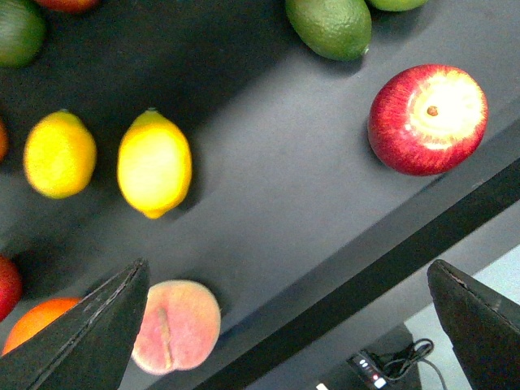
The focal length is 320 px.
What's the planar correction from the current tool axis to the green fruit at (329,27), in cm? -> The sideways and vertical offset from the gripper's axis to the green fruit at (329,27) is 4.9 centimetres to the right and 6.0 centimetres up.
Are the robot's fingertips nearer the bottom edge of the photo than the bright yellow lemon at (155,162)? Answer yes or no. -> Yes.
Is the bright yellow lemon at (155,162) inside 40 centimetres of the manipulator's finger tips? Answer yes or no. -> Yes
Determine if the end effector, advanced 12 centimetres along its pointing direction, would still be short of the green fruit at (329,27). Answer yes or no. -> Yes
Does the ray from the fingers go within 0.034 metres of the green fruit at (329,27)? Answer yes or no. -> No
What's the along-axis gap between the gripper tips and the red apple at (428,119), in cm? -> Looking down the gripper's axis, the fingertips are behind the red apple at (428,119) by 14.0 centimetres.
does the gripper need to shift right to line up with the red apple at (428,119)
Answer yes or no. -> Yes
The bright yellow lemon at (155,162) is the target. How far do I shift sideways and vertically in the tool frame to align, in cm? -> To line the gripper up with the bright yellow lemon at (155,162) in its own frame, it should move 9.8 centimetres to the left and 4.2 centimetres down.
